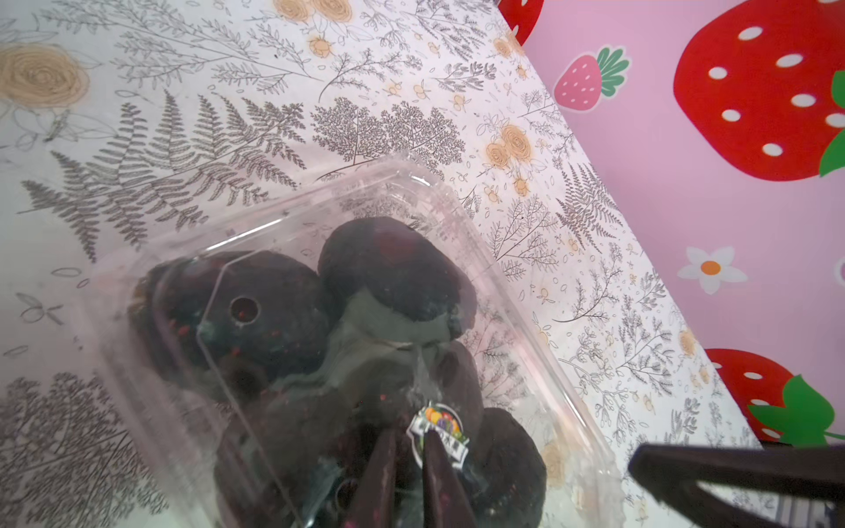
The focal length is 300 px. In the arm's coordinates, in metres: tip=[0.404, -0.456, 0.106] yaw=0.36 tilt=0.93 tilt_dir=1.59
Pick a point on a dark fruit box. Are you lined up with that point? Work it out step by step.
Dark fruit box: pixel (230, 321)
Where the gripper would land, going straight down: (409, 440)
Error right in the image ≈ -0.060 m
Error up in the image ≈ 0.034 m
Image right, in the arm's axes = (cos(yaw), sin(yaw)) = (cos(0.36), sin(0.36)) = (0.936, 0.352)
Image up, in the arm's axes = (-sin(yaw), cos(yaw)) = (-0.352, 0.936)
Move = error right × image right + error up × image up = -0.060 × (0.936, 0.352) + 0.034 × (-0.352, 0.936) = (-0.068, 0.011) m
Target = tip + move = (0.404, -0.456) + (-0.068, 0.011) = (0.336, -0.445) m
Length of the move = √((-0.068)² + 0.011²) = 0.069 m
Lined up (within 0.02 m)? 0.069 ≥ 0.02, so no
